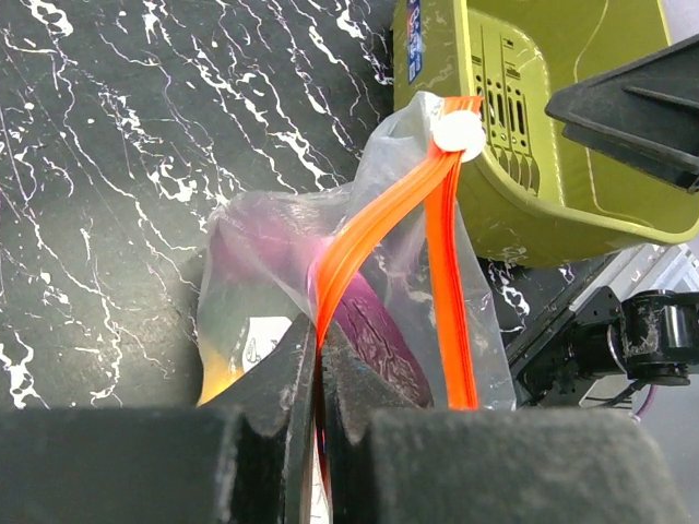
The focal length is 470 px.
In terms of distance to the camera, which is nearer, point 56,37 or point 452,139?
point 452,139

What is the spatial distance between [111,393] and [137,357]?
0.106 ft

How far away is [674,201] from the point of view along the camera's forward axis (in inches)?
18.96

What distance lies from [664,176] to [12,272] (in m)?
0.452

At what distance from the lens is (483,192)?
38.9 cm

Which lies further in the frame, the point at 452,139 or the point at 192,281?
the point at 192,281

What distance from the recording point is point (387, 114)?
0.550 meters

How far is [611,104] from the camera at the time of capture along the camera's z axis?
23.7cm

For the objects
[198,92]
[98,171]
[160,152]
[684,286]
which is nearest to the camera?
[98,171]

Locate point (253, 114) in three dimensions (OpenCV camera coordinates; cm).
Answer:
(-9.7, -15.0, 47.6)

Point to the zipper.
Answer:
(366, 229)

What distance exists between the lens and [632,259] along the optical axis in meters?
0.664

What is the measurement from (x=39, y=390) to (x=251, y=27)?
0.408 metres

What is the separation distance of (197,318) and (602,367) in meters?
0.426

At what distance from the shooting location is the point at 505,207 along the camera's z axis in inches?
15.47

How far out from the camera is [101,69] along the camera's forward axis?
422 mm

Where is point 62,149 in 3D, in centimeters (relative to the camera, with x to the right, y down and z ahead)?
(-24.4, -9.6, 38.8)

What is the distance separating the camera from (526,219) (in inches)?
15.89
